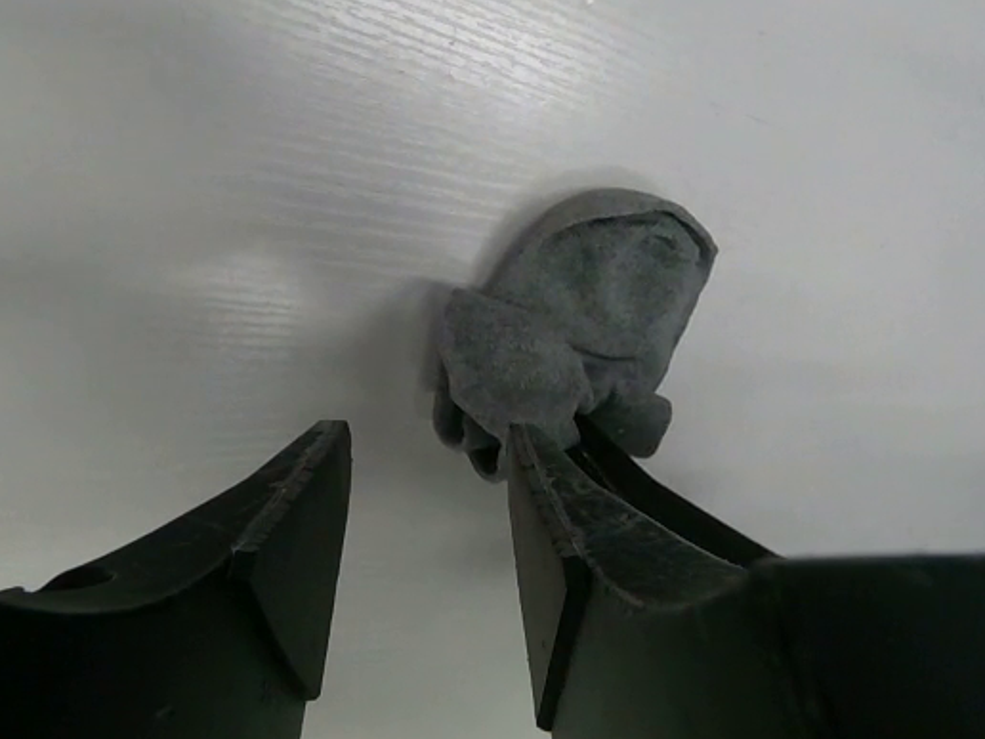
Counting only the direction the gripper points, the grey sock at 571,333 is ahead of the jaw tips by 7.2 cm.
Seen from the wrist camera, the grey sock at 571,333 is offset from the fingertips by 4.3 cm right.
